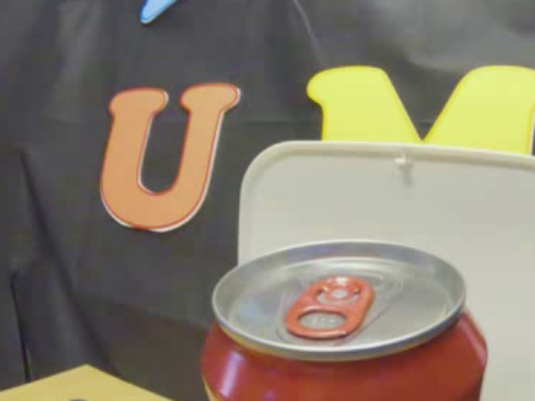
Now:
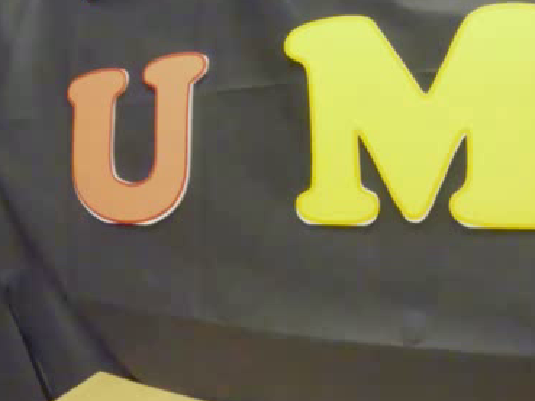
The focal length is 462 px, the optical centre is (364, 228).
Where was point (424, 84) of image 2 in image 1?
[421, 133]
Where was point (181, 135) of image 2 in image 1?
[206, 156]
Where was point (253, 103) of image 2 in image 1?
[272, 135]
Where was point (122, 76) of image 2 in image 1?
[162, 96]
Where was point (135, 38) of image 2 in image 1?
[179, 64]
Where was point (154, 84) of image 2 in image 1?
[189, 108]
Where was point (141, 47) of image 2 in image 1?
[183, 72]
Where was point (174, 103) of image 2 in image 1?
[204, 127]
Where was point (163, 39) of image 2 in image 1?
[203, 68]
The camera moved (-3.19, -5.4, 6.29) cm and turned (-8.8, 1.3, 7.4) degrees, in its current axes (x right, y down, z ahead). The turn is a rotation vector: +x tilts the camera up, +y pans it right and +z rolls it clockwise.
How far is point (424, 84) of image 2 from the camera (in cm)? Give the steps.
In image 1: (421, 133)
Lens distortion: too large to triangulate
Depth ≈ 53.1 cm
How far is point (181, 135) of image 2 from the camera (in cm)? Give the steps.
In image 1: (206, 156)
Lens distortion: too large to triangulate
Depth ≈ 64.8 cm
